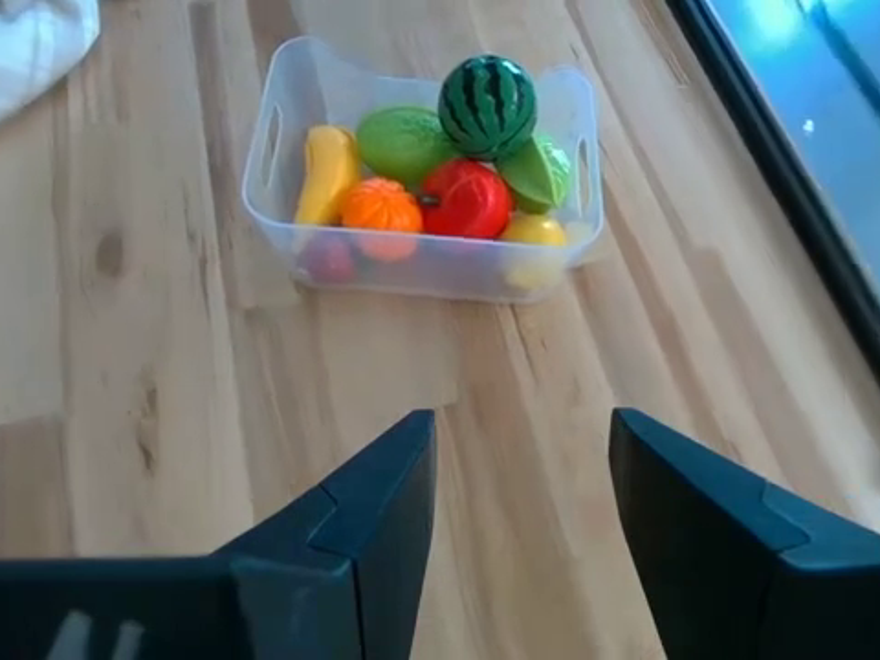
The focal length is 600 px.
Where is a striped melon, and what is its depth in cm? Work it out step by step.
Location: (486, 94)
Edge pixels: (487, 55), (487, 160)
Size in the image = 160 - 55 = 105 px
Real size ≈ 6.1 cm
Distance from the camera = focal length · real size / size in the image = 600 · 6.1 / 105 = 34.9 cm
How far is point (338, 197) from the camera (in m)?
0.38
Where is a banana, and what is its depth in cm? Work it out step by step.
Location: (330, 149)
Edge pixels: (307, 173), (358, 180)
Size in the image = √((358 - 307)² + (180 - 173)²) = 51 px
Real size ≈ 3.3 cm
Distance from the camera = focal length · real size / size in the image = 600 · 3.3 / 51 = 38.8 cm
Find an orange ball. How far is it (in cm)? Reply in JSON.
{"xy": [380, 208], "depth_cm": 36.5}
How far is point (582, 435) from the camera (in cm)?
36.4
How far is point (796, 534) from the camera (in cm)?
6.1
